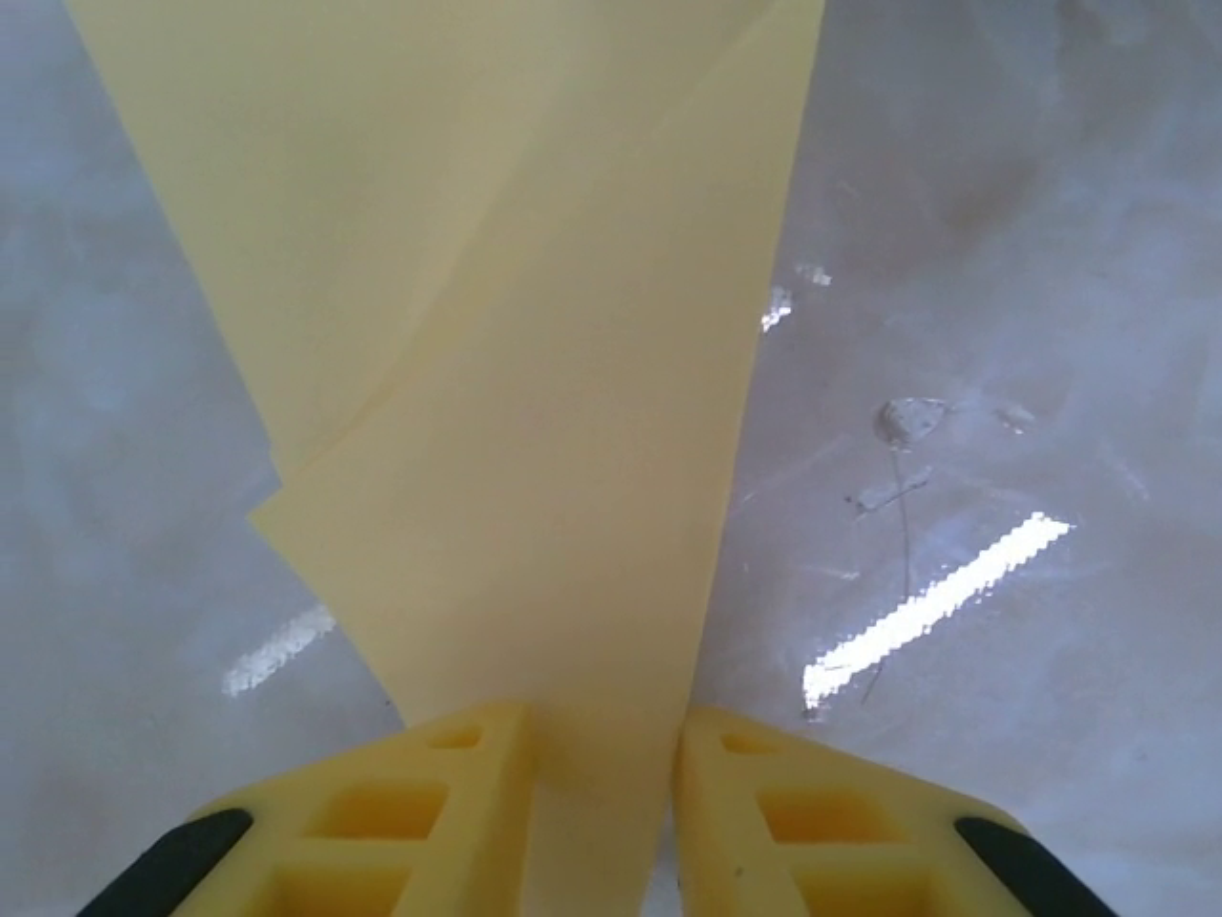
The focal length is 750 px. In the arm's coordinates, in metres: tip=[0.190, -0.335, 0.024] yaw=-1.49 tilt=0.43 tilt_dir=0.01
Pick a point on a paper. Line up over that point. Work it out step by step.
Paper: at (503, 505)
Going straight down, the gripper lands at: (602, 706)
Error right in the image: about -0.014 m
Error up in the image: about 0.028 m
Image right, in the arm's axes = (cos(yaw), sin(yaw)) = (cos(-1.49), sin(-1.49)) = (0.081, -0.997)
Image up, in the arm's axes = (-sin(yaw), cos(yaw)) = (0.997, 0.081)
Move = error right * image right + error up * image up = -0.014 * (0.081, -0.997) + 0.028 * (0.997, 0.081) = (0.027, 0.016) m
New position = tip + move = (0.190, -0.335) + (0.027, 0.016) = (0.217, -0.319) m
Length of the move = sqrt(0.027^2 + 0.016^2) = 0.031 m
Lined up to begin with (within 0.02 m)? 0.031 >= 0.02, so no
